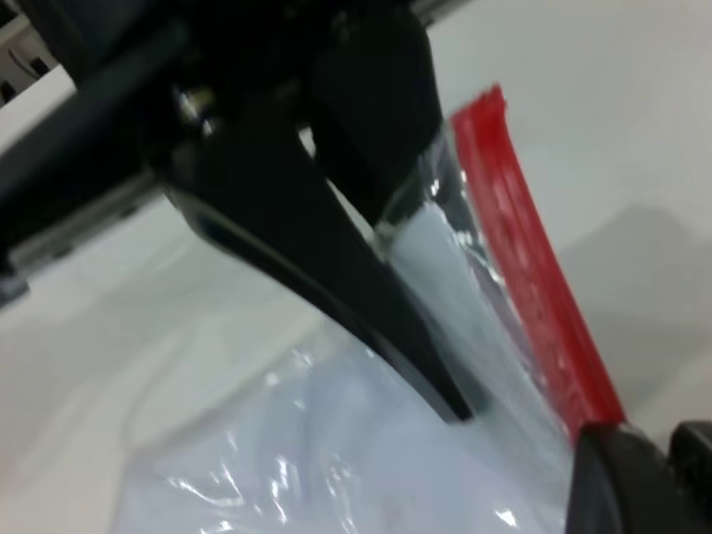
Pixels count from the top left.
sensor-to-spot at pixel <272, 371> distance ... 0.303m
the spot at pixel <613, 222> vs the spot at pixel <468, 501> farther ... the spot at pixel <613, 222>
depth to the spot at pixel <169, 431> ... 0.309m
